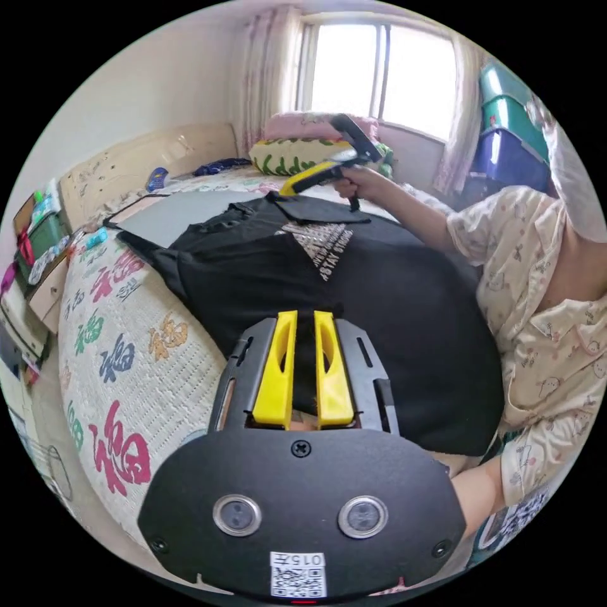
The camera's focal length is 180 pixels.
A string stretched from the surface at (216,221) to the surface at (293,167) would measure 1199 millimeters.
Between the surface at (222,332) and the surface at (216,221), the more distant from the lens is the surface at (216,221).
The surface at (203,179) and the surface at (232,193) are 1092 millimeters apart.
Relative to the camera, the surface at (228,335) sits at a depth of 258 millimeters.
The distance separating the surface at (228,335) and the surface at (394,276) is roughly 360 millimeters.
